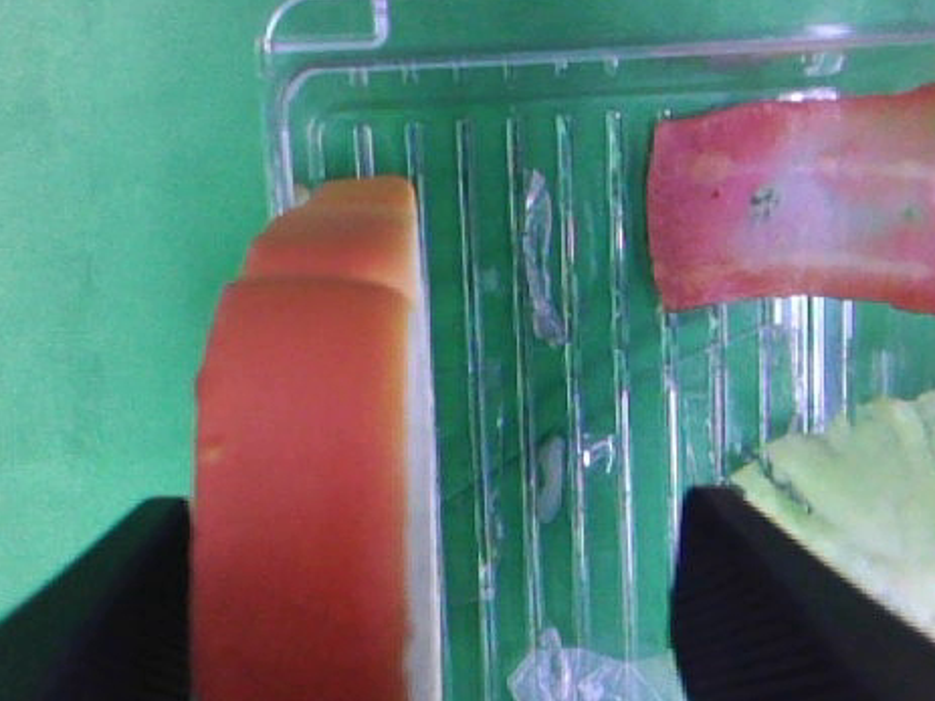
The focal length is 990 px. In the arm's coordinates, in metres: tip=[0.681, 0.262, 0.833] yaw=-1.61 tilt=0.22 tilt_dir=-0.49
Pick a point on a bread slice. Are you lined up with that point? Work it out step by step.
Bread slice: at (305, 528)
Where the gripper would land: (378, 370)
Offset right in the picture ≈ -0.015 m
Offset up in the picture ≈ 0.016 m (measured parallel to the ground, though from here the point appears below the landing spot)
Picture right, in the arm's axes = (cos(yaw), sin(yaw)) = (cos(-1.61), sin(-1.61)) = (-0.039, -0.999)
Picture up, in the arm's axes = (-sin(yaw), cos(yaw)) = (0.999, -0.039)
Move = offset right * picture right + offset up * picture up = -0.015 * (-0.039, -0.999) + 0.016 * (0.999, -0.039) = (0.017, 0.014) m
Target = tip + move = (0.681, 0.262) + (0.017, 0.014) = (0.698, 0.276) m
Distance to move = sqrt(0.017^2 + 0.014^2) = 0.022 m
Lined up (within 0.02 m)? 0.022 >= 0.02, so no
